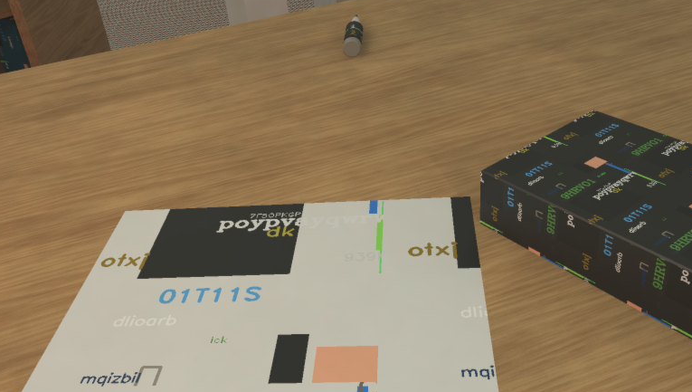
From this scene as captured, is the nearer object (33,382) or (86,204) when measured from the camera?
(33,382)

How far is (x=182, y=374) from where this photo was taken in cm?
32.3

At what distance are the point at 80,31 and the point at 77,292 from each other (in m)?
0.849

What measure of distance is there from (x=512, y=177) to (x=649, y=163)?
7.0 centimetres

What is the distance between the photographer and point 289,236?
0.405m

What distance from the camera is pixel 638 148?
38.2 centimetres

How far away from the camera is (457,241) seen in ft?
1.268

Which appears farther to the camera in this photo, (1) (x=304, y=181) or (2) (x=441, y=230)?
(1) (x=304, y=181)

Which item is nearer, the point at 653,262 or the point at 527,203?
the point at 653,262

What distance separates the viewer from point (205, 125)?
0.535 m

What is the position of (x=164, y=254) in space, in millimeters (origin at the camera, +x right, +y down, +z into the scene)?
(-101, 33, 401)

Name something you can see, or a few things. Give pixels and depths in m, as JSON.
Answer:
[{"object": "marker", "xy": [353, 38], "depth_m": 0.614}]

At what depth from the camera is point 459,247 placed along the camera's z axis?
15.03 inches

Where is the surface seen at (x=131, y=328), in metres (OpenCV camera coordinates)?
(-0.105, 0.064, 0.352)

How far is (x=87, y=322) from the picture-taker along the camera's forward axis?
1.177 feet

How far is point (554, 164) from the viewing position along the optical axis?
376 millimetres

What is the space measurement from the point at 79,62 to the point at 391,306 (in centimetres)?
45.7

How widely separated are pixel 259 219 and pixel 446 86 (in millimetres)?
208
